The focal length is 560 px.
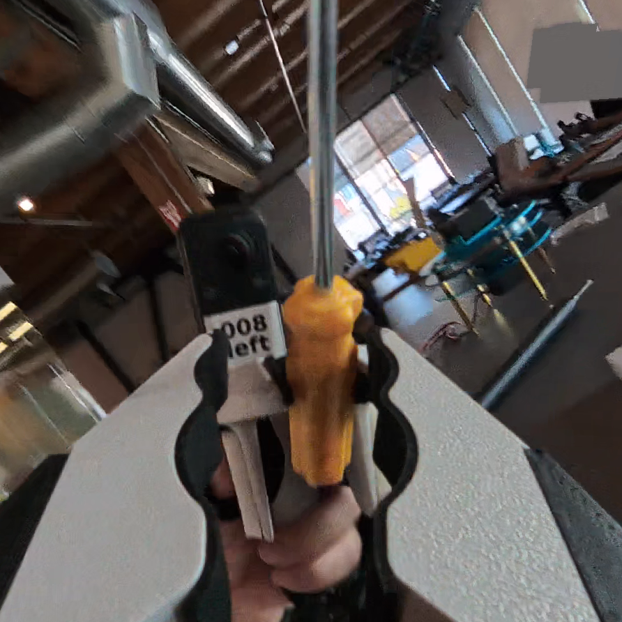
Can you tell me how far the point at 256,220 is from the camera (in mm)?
285

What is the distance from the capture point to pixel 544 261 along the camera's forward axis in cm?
62.0

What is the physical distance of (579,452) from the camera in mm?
271

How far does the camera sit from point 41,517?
7.7 cm

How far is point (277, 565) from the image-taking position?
0.225 metres
